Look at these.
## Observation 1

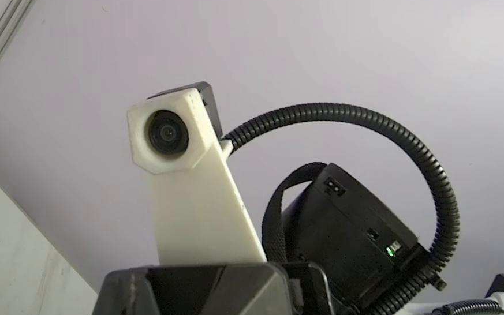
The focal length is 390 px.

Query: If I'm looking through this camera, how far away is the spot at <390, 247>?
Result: ~24.6 cm
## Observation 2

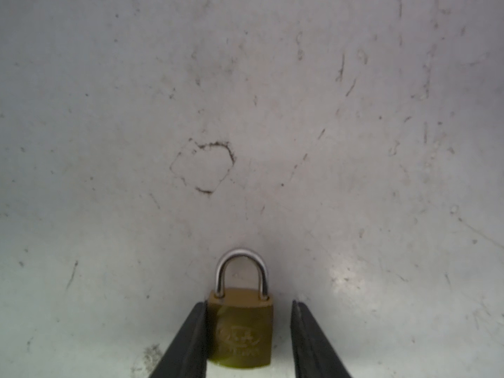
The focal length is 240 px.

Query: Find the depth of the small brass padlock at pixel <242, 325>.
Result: ~8.9 cm
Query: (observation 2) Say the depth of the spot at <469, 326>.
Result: ~9.5 cm
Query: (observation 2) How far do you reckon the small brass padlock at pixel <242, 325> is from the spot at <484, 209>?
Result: ~9.8 cm
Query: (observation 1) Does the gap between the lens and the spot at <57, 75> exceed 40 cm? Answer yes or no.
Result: yes
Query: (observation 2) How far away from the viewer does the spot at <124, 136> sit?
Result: ~9.0 cm
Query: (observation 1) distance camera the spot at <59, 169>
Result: ~73.7 cm
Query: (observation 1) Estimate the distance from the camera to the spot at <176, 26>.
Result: ~69.7 cm
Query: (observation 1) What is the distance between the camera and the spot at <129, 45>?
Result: ~70.2 cm
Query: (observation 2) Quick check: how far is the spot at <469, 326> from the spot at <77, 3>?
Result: ~18.7 cm
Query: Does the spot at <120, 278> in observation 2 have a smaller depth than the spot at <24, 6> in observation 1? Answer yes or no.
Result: yes
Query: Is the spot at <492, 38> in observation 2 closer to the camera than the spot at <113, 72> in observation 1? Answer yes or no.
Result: yes
